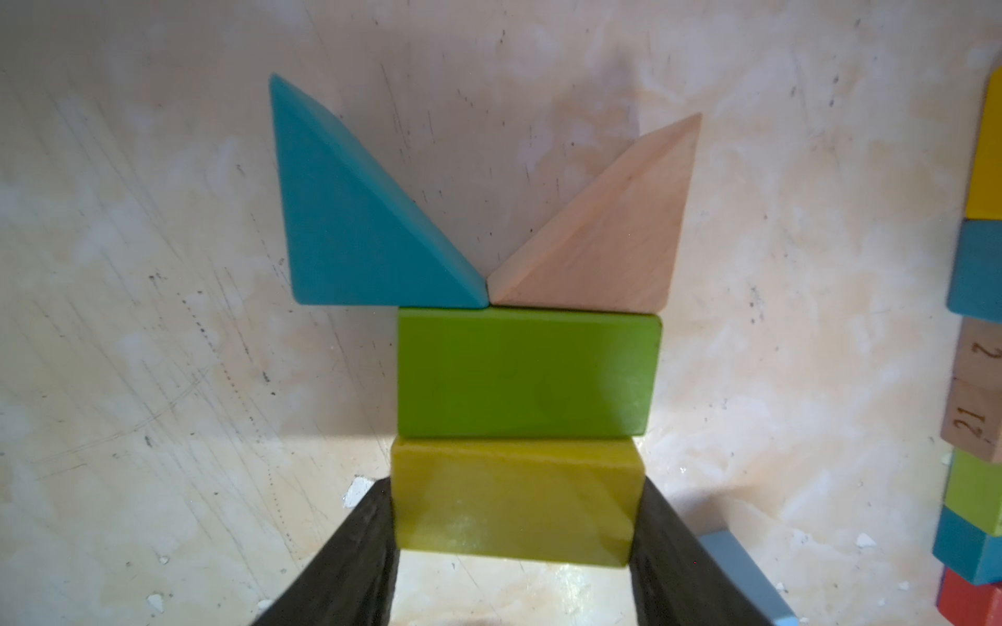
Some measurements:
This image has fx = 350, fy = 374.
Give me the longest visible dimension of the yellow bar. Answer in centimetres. ~5.7 cm
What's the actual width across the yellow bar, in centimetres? ~2.8 cm
